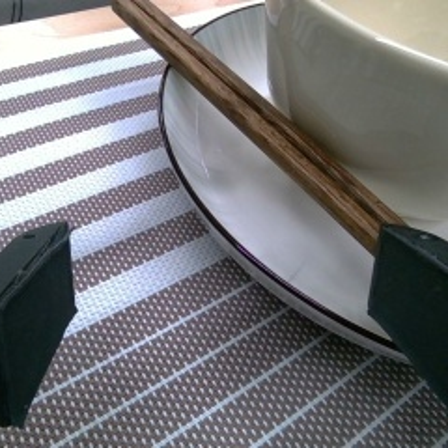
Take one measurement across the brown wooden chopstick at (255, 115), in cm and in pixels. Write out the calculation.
Actual size ≈ 1.1 cm
Endpoints: (242, 130), (267, 102)
Size in the image = √((267 - 242)² + (130 - 102)²) = 38 px
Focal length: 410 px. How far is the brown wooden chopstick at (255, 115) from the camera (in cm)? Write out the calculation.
Depth = focal length · actual size / size in the image = 410 · 1.1 / 38 = 11.9 cm
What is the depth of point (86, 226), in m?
0.141
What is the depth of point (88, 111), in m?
0.177
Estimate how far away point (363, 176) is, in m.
0.116
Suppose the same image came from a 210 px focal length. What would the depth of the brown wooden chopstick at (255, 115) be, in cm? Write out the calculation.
Depth = focal length · actual size / size in the image = 210 · 1.1 / 38 = 6.1 cm
